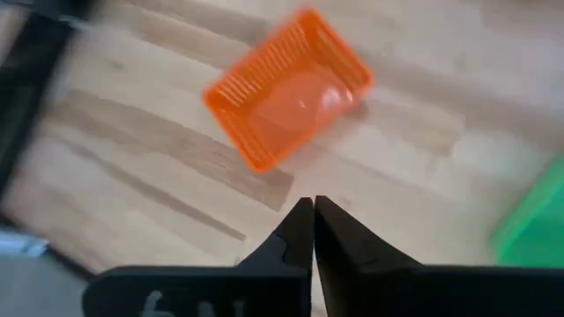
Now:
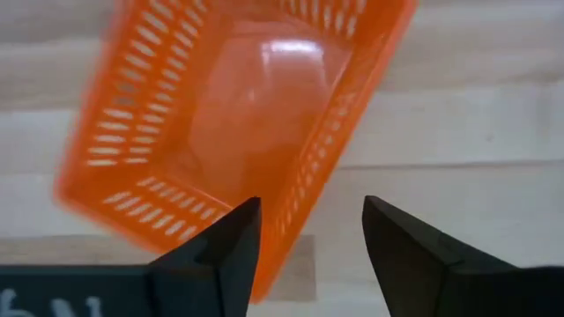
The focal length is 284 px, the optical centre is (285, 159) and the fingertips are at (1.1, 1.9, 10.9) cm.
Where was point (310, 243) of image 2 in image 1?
[291, 180]
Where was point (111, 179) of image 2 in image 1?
[223, 104]
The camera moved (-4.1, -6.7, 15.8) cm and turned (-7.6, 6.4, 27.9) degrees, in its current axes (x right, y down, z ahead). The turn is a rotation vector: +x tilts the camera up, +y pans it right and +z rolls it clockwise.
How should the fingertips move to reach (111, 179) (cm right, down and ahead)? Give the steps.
Match in image 1: (223, 104)
Lens distortion: small
Without the rotation = (223, 104) rotated by (7.6, -6.4, -27.9) degrees = (158, 109)
Parallax in y = 109 - 179 = -70 px
Pixels from centre = 109 - 159 = -50 px
Depth = (focal length * move down - pixels from centre * move ahead) / parallax = (284 * (-6.7) - (-50) * 15.8) / (-70) = (-1902.8 - (-790)) / (-70) = -1112.8 / (-70) = 15.9 cm
Right of the camera: about -9.9 cm
Down from the camera: about 1.1 cm
Offset = (right, down, depth) - fingertips = (-9.9, 1.1, 15.9) - (1.1, 1.9, 10.9) = (-11.0, -0.8, 5.0) cm
If I closed now, would that point be between the fingertips? no
